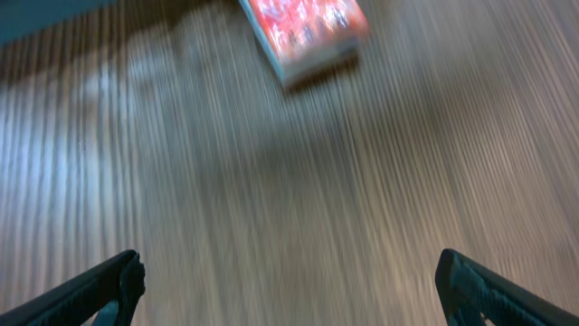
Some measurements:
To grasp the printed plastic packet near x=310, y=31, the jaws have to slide right.
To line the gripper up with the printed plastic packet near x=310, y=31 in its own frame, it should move 1 cm right and 7 cm up.
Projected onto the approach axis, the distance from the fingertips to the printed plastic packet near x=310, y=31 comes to 9 cm.
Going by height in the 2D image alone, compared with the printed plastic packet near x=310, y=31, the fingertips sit lower.
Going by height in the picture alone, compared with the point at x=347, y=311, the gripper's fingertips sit higher.
